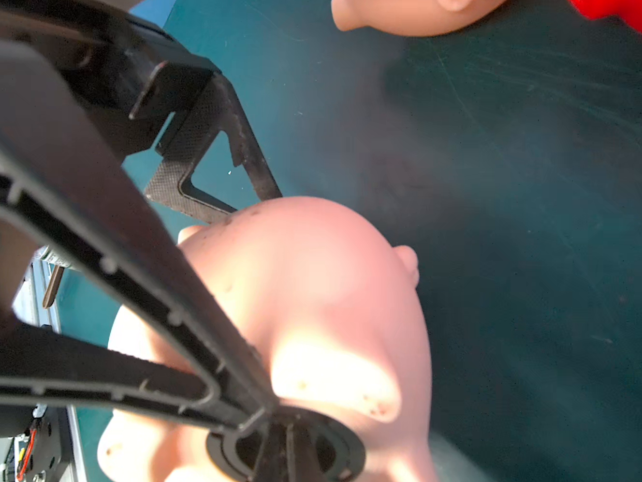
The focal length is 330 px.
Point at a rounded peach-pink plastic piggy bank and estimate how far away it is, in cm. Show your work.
Position in the image: (412, 9)
Opposite edges: (331, 9), (493, 9)
Apparent size = 493 - 331 = 162 px
Real size ≈ 8.6 cm
Distance from the camera = focal length * real size / apparent size = 330 * 8.6 / 162 = 17.5 cm
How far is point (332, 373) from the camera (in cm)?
7.2
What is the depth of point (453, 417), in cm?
13.1
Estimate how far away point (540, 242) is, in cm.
13.0
